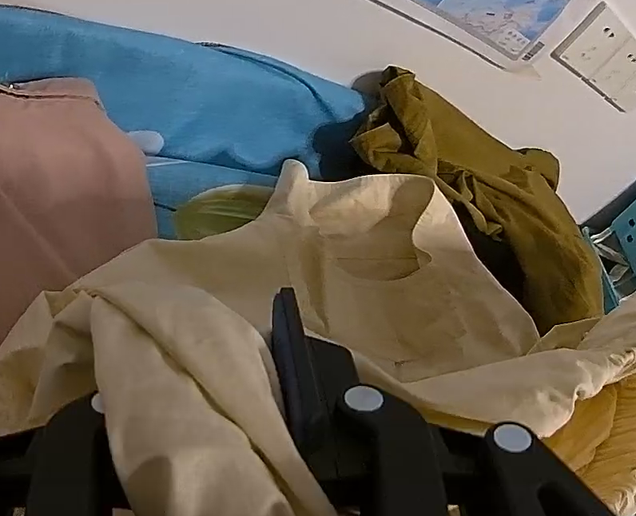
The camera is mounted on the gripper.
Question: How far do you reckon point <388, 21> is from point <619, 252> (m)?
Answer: roughly 0.797m

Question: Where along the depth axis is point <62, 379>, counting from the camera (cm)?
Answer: roughly 10.7cm

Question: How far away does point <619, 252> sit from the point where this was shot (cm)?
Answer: roughly 87.9cm

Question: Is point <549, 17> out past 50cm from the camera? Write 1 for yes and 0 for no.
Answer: 0

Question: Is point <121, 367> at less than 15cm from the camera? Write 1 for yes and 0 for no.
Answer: 1

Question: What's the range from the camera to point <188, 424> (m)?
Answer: roughly 0.077m

